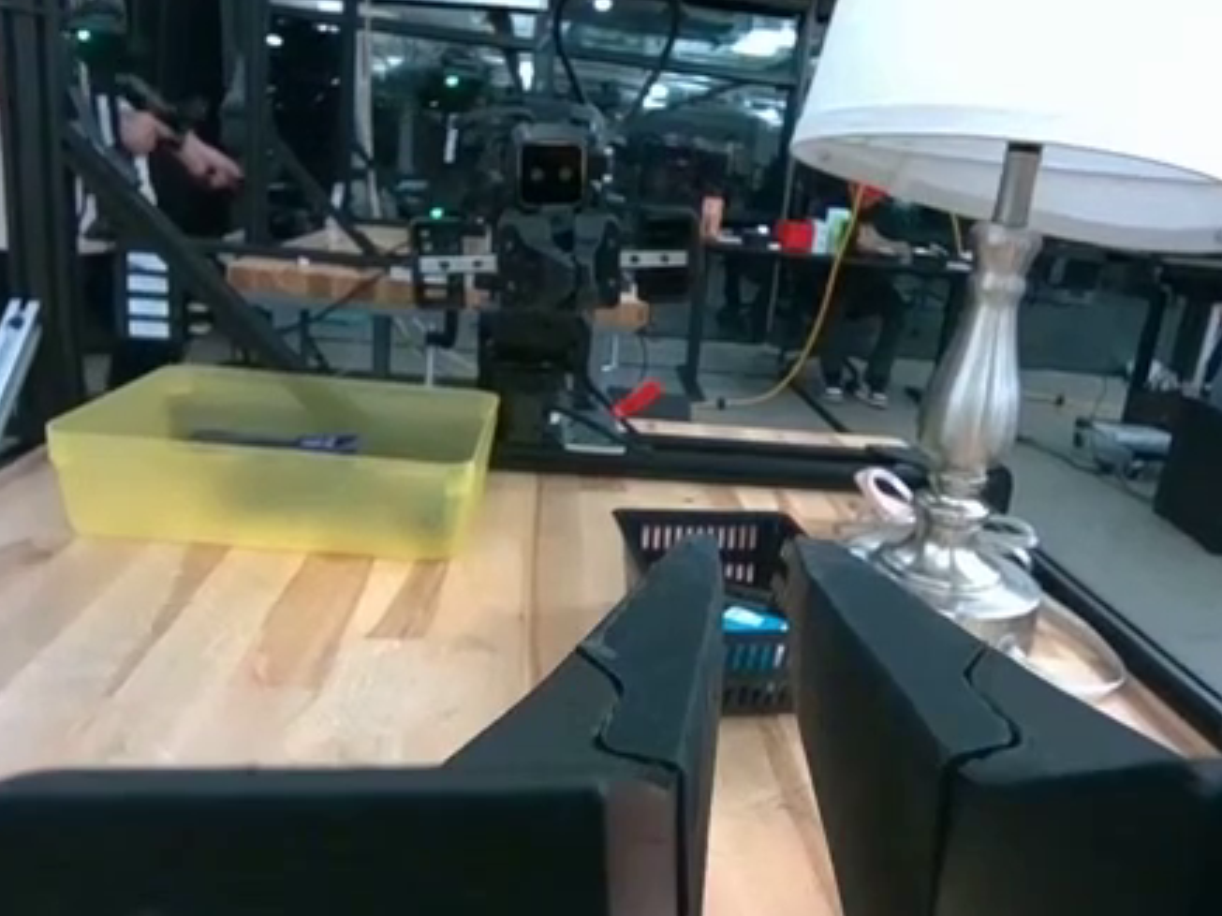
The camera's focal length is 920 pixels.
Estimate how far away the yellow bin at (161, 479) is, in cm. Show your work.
Real size ≈ 25.0 cm
Opposite edges: (48, 443), (484, 477)
Size in the image = √((484 - 48)² + (477 - 443)²) = 437 px
Distance from the camera = focal length × real size / size in the image = 920 × 25.0 / 437 = 52.6 cm
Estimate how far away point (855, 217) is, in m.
3.978
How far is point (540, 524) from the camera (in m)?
0.657
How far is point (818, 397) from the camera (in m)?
4.238
